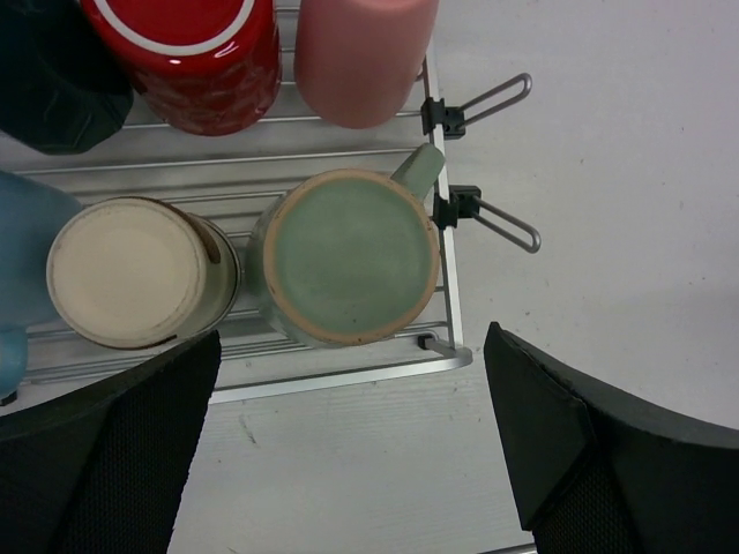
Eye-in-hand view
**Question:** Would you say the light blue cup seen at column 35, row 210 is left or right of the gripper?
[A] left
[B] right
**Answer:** [A]

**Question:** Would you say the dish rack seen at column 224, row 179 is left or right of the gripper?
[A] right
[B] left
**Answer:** [B]

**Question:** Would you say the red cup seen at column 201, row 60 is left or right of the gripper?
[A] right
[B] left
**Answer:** [B]

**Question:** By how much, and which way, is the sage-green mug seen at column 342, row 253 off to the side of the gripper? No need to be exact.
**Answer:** Left: 5 millimetres

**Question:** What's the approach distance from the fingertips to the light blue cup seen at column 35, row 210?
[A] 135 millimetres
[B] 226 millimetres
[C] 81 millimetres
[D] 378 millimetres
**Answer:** [C]

